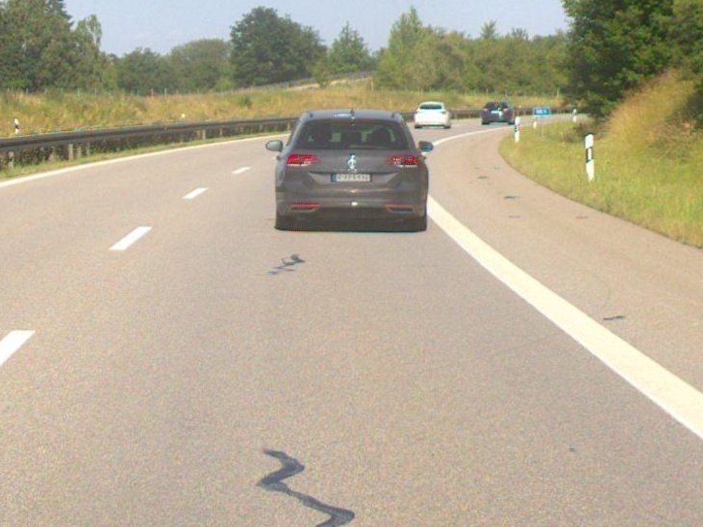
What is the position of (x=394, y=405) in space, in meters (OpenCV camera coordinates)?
(0.21, 0.70, 16.66)

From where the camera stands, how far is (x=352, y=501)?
1277cm

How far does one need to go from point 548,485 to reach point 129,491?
1.74 meters

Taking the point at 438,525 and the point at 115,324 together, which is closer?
the point at 438,525

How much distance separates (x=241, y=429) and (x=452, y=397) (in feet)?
6.79

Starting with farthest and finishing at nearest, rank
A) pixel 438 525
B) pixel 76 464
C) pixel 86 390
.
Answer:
pixel 86 390 > pixel 76 464 > pixel 438 525

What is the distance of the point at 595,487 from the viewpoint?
43.1ft

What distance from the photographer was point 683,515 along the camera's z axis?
1247 cm

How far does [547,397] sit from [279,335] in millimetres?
4240

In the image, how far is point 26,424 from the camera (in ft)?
50.8

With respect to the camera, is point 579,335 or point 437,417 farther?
point 579,335

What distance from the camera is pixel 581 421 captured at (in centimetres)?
1601

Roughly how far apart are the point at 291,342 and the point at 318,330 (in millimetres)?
1119

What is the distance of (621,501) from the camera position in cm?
1294

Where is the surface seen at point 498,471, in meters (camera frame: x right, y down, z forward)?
(0.61, 0.86, 13.87)

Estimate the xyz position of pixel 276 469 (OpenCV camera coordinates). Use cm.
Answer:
(-31, 85, 1388)

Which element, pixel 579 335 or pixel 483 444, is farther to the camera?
pixel 579 335

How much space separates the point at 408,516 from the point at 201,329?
9.68 metres

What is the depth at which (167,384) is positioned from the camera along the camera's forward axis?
17.7m

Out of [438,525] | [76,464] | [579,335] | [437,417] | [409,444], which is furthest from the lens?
[579,335]

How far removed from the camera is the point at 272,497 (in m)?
12.9

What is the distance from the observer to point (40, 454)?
561 inches

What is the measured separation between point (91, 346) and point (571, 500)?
771 centimetres
